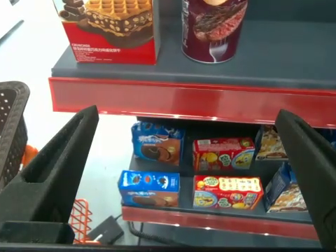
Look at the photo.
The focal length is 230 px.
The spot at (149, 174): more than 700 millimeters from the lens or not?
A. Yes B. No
B
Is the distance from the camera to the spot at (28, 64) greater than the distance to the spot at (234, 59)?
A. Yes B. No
A
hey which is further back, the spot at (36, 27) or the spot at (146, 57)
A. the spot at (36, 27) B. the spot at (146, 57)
A
